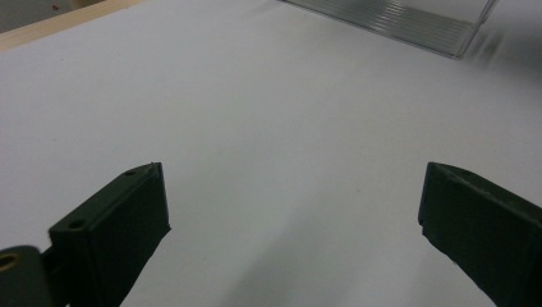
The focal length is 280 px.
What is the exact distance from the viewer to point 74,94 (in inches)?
9.44

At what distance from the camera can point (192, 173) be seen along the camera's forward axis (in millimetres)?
192

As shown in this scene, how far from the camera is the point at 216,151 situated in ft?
0.673

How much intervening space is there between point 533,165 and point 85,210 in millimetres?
279

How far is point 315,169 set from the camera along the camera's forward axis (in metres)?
0.198

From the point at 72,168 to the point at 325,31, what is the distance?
0.290m

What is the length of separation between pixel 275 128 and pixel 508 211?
17.0 cm

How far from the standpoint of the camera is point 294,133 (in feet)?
0.722

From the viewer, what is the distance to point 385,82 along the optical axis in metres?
0.268

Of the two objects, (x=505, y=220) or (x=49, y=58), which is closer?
(x=505, y=220)

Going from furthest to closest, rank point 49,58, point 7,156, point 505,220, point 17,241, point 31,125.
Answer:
point 49,58, point 31,125, point 7,156, point 17,241, point 505,220

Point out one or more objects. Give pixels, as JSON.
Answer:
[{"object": "clear tray", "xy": [396, 19]}]

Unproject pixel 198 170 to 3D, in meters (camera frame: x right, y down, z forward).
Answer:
(-0.050, 0.012, 0.193)

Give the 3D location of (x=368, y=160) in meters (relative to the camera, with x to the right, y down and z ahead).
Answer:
(0.072, 0.005, 0.206)

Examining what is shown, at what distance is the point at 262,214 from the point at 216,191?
3.5 centimetres

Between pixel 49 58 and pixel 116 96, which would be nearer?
pixel 116 96

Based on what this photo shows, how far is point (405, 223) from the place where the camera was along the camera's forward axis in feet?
0.571

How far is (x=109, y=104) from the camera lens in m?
0.234
